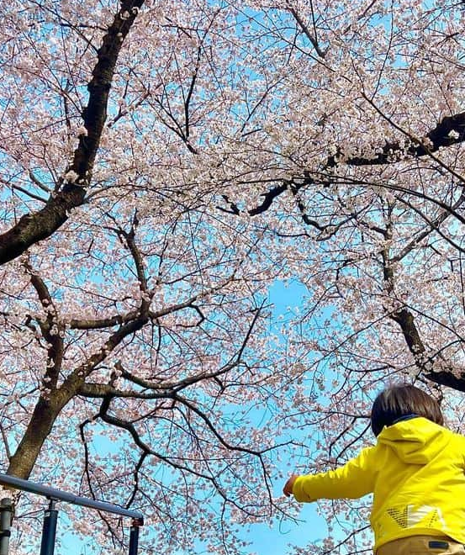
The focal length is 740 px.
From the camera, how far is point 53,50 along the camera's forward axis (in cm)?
796

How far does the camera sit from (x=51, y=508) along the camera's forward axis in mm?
5179

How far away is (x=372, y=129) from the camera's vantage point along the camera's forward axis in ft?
22.3

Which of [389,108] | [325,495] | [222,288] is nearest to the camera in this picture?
[325,495]

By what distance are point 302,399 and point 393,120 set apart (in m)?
4.30

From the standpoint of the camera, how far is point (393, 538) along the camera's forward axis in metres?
2.72

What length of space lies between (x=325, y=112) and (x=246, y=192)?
1.32m

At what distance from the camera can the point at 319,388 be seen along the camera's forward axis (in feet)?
30.0

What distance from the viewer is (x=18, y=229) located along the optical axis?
17.9 feet

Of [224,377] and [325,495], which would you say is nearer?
[325,495]

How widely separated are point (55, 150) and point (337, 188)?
10.1ft

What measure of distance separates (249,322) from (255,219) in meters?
2.09

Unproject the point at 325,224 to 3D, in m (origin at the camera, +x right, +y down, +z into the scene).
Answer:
(1.10, -0.62, 8.71)

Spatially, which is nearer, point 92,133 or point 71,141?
point 92,133

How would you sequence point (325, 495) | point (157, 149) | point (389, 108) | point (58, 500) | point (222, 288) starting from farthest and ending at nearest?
point (222, 288) → point (157, 149) → point (389, 108) → point (58, 500) → point (325, 495)

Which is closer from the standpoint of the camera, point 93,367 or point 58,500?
point 58,500

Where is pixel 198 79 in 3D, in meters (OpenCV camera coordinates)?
(-0.40, -2.32, 8.70)

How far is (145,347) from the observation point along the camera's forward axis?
1082 centimetres

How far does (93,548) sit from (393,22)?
7887mm

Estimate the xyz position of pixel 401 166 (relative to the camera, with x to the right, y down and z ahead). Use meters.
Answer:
(1.68, -1.10, 7.31)

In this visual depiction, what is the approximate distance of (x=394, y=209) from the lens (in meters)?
8.55

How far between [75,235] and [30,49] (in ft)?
8.40

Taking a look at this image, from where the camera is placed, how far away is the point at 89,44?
6.85 meters
